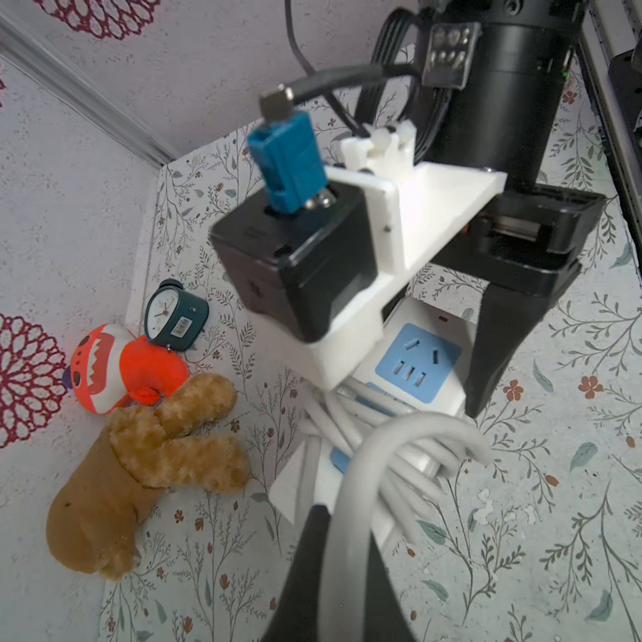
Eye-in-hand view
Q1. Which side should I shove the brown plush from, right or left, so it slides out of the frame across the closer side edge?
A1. right

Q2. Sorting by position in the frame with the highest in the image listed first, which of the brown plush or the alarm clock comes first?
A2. the alarm clock

